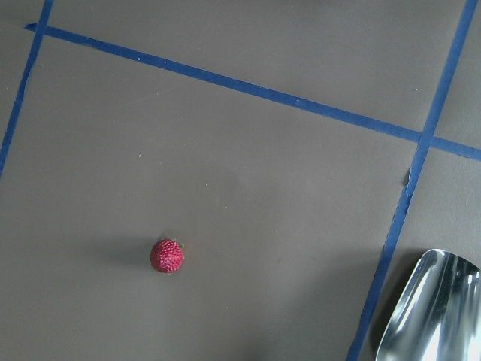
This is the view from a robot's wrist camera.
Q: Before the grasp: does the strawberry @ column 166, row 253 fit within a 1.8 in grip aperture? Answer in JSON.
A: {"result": true}
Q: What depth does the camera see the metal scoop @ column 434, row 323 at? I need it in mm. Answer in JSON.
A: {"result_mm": 302}
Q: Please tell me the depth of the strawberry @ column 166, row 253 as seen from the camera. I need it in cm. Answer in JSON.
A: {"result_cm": 31.9}
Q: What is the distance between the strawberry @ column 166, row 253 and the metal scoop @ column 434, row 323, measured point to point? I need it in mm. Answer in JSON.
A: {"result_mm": 245}
